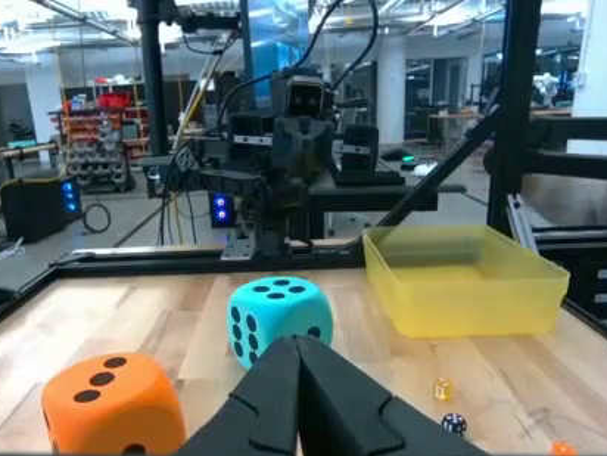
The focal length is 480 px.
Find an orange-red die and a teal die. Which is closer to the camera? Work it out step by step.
Orange-red die: pixel (112, 413), depth ≈ 29.7 cm
Teal die: pixel (280, 307), depth ≈ 43.8 cm
Comparison: 29.7 < 43.8
Closer: orange-red die
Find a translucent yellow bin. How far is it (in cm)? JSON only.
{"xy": [463, 285], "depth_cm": 50.8}
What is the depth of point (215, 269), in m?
0.79
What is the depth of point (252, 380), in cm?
8.1
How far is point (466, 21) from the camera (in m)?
4.22
